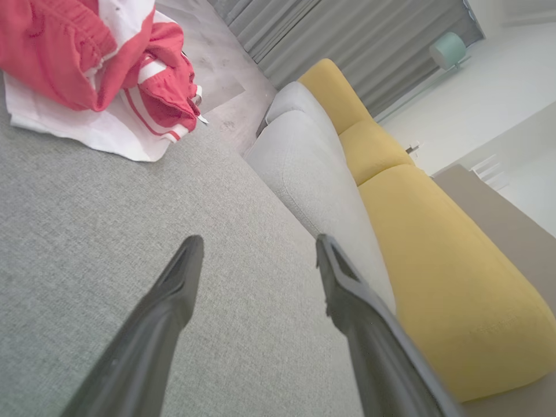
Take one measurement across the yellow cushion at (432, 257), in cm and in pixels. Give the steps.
Physical span ≈ 111.3 cm
Opposite edges: (373, 177), (525, 384)
Span in the image = √((525 - 373)² + (384 - 177)²) = 257 px
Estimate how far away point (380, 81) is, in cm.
328.0
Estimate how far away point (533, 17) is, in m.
2.41
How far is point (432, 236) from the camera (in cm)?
102.0
